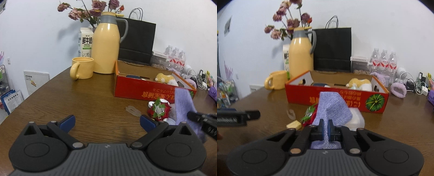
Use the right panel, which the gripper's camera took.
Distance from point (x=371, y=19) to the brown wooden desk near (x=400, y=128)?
67.6 cm
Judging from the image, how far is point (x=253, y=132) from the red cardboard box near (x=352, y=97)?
28.5 cm
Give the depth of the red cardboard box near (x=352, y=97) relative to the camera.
27.8 cm
